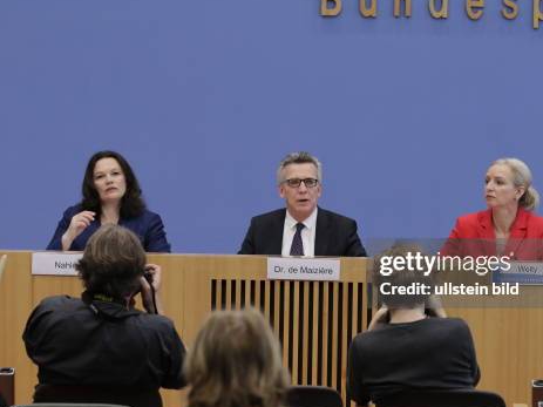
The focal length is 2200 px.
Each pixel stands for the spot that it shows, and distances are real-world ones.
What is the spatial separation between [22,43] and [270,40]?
1533 millimetres

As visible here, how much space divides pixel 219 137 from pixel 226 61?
1.56 ft

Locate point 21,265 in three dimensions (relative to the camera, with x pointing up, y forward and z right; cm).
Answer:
(-28, 987, -112)

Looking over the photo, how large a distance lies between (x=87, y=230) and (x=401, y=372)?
10.8 feet

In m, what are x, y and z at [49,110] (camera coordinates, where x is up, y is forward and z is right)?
(0.58, 13.68, -1.38)

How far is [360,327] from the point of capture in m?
9.84

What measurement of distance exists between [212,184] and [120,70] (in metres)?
0.91

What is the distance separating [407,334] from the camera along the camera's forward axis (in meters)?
7.46

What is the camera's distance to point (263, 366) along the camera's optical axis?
460cm

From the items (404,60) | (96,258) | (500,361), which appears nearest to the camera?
(96,258)

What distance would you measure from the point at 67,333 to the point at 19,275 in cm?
280

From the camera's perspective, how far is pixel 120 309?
7.15 metres

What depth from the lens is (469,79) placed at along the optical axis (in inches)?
539

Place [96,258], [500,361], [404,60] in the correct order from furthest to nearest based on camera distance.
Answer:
[404,60] → [500,361] → [96,258]

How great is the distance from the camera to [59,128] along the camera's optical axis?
13681 mm

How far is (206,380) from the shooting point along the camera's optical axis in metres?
4.61

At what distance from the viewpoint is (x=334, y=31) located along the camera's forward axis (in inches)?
532

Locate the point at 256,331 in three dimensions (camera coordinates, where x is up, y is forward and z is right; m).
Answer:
(-0.27, 4.63, -0.03)

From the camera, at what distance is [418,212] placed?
1375 centimetres

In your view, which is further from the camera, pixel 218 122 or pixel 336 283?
pixel 218 122

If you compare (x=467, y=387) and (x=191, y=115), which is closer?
(x=467, y=387)

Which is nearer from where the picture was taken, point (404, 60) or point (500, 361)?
point (500, 361)

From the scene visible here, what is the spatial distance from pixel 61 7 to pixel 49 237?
1.44 meters
